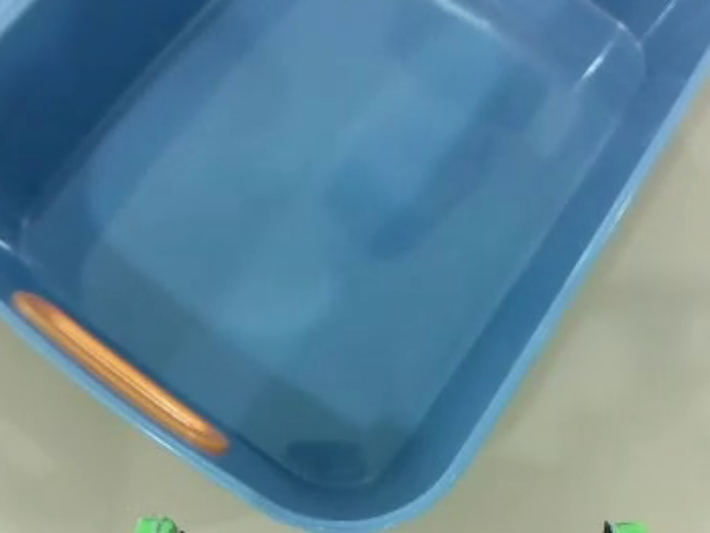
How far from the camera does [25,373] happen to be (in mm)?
286

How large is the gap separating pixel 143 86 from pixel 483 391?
19.9 centimetres

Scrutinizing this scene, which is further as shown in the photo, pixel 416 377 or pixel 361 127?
pixel 361 127

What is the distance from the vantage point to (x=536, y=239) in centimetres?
30.2

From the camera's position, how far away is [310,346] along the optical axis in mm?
287

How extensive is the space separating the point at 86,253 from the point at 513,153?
0.605ft

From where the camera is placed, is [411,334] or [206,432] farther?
[411,334]

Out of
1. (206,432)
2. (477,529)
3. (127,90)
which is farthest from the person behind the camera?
(127,90)

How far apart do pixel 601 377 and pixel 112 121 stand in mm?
235

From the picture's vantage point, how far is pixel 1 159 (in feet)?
0.839

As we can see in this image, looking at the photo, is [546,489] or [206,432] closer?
[206,432]

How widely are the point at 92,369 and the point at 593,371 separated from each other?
0.655 ft

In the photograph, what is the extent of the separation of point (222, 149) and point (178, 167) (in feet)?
0.066

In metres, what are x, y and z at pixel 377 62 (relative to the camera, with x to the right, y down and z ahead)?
(0.010, -0.091, 0.321)

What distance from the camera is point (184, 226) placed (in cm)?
29.7

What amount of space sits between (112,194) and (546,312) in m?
0.185

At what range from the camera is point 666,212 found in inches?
12.53

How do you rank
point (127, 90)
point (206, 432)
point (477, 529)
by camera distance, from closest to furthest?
point (206, 432) < point (477, 529) < point (127, 90)

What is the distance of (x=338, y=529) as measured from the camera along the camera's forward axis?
18.4 centimetres

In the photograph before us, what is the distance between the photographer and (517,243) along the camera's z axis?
302 mm

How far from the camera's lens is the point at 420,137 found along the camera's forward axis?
1.026ft

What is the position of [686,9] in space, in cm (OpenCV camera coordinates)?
(14.1, -11.4, 28.5)

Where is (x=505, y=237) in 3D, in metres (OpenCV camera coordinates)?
(0.062, -0.013, 0.302)
